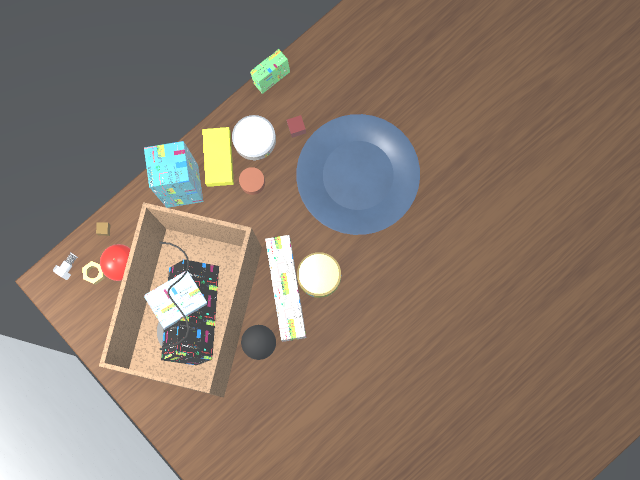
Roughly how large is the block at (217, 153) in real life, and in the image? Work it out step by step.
Physical span ≈ 11.4 cm
Edges: (216, 128), (219, 185)
Apparent span = √((219 - 216)² + (185 - 128)²) = 57 px
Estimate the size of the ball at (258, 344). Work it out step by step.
Physical span ≈ 6.4 cm
Edges: (258, 325), (258, 359)
Apparent span = 359 - 325 = 34 px
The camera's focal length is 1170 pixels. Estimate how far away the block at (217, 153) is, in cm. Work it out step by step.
Depth = focal length · physical span / apparent span = 1170 · 11.4 / 57 = 234.0 cm
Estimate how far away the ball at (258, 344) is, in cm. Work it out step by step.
Depth = focal length · physical span / apparent span = 1170 · 6.4 / 34 = 220.2 cm
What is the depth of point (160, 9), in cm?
338.3
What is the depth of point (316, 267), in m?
2.249
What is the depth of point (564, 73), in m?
2.332
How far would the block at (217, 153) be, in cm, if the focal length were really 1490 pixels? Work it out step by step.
Depth = focal length · physical span / apparent span = 1490 · 11.4 / 57 = 298.0 cm
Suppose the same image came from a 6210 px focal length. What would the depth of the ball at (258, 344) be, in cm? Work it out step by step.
Depth = focal length · physical span / apparent span = 6210 · 6.4 / 34 = 1168.9 cm
